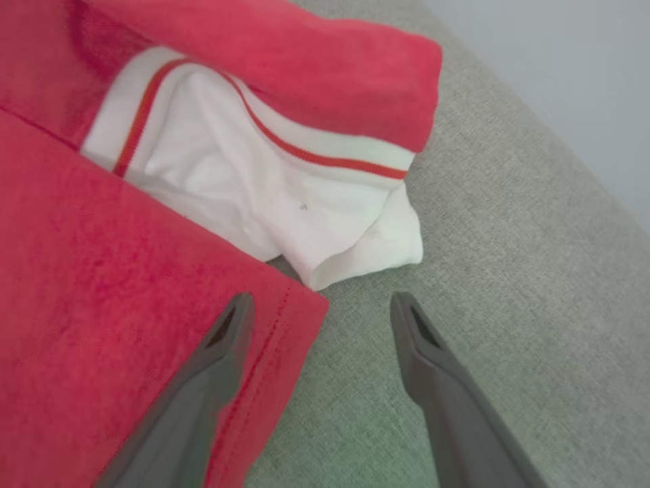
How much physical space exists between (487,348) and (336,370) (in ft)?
0.24

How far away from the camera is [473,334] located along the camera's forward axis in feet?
0.52

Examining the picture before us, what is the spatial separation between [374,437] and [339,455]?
0.62 inches

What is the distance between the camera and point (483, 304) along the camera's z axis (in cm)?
16.5

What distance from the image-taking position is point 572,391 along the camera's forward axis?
0.16 meters

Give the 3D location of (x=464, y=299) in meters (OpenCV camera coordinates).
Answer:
(0.067, 0.027, 0.164)

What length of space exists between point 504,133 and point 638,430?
172 mm

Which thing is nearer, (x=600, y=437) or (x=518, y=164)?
(x=600, y=437)

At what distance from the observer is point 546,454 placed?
149mm

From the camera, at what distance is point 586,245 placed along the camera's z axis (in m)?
0.19

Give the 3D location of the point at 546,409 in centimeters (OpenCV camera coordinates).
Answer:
(10.3, 7.7, 15.6)

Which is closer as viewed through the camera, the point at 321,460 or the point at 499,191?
the point at 321,460

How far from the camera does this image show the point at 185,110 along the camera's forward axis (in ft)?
0.44

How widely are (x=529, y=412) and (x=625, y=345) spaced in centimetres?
7.4

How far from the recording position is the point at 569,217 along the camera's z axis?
19.4cm

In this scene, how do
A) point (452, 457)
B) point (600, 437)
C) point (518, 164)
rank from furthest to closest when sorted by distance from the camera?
point (518, 164)
point (600, 437)
point (452, 457)

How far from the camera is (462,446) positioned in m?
0.06
